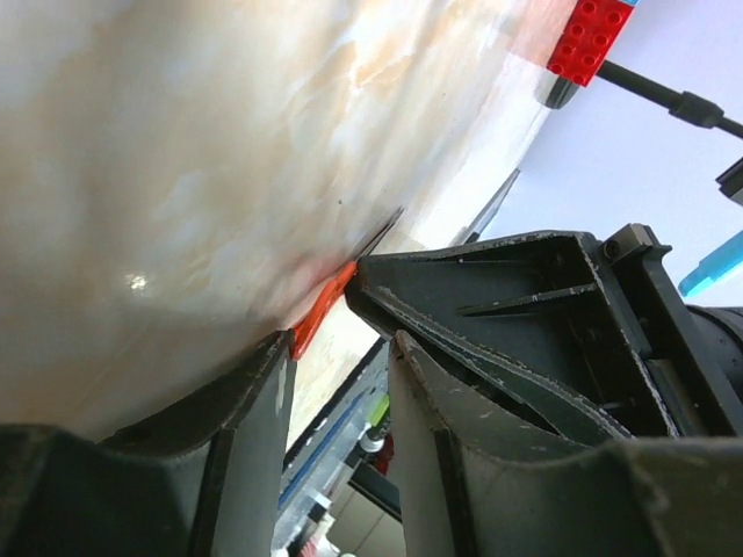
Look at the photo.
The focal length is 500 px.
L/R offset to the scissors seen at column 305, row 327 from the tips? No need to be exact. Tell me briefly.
Just about 1 cm left.
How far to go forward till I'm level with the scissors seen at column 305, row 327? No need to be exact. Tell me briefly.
1 cm more.
